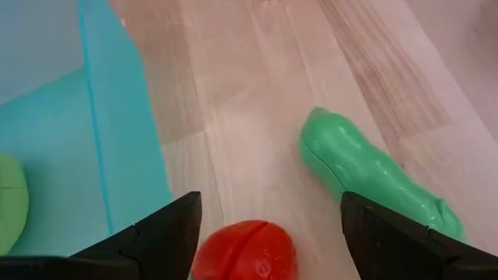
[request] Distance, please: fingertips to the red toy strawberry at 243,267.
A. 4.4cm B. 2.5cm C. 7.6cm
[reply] B. 2.5cm
